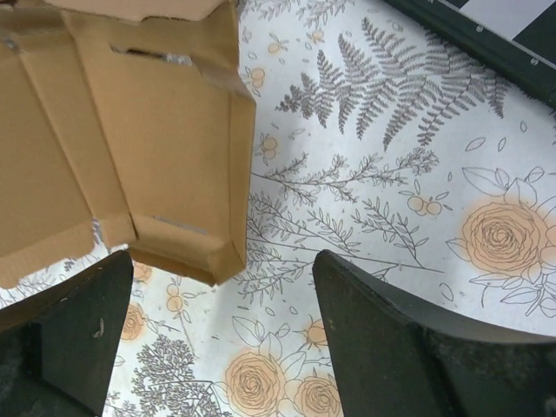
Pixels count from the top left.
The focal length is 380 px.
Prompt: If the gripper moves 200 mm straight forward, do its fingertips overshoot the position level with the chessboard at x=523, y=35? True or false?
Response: True.

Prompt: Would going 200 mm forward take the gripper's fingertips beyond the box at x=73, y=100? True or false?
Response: True.

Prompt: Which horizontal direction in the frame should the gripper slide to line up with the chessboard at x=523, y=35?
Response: Right.

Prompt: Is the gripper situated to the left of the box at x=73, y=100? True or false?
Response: False.

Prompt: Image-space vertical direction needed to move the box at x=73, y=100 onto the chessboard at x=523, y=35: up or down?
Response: Up.

